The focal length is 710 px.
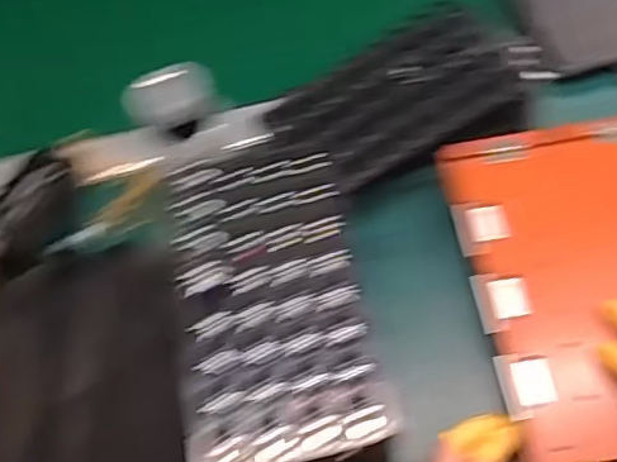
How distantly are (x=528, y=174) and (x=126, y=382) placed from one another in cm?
32.5

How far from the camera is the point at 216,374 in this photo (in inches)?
15.34

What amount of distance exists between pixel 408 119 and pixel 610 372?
0.24 metres

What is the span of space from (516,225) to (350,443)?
22.8 centimetres

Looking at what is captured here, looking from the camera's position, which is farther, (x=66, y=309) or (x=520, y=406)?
(x=66, y=309)

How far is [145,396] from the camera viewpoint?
0.48 meters

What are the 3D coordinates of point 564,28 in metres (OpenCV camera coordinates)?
(0.257, -0.204, 0.697)

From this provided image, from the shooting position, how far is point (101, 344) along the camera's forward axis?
0.50 meters

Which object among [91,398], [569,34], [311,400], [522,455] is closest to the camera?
[311,400]

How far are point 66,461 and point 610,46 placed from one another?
594mm

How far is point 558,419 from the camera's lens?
1.416 ft

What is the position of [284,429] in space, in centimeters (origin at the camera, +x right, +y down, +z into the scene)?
(-1.2, 10.3, 36.8)

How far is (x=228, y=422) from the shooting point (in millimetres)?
374

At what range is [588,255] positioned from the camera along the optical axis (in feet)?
1.61

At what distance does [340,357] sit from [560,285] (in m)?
0.19

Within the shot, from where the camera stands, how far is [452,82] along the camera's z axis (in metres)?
0.55

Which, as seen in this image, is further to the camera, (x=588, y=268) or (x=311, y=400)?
(x=588, y=268)

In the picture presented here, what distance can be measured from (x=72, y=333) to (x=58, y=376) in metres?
0.03

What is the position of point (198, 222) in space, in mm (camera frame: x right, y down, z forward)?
(-64, -5, 425)

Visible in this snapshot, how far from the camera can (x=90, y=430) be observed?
0.48 m

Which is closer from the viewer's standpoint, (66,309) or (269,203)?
(269,203)

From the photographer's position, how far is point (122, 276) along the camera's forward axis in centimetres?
51.7

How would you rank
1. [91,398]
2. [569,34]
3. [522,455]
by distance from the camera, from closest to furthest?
[522,455] < [91,398] < [569,34]
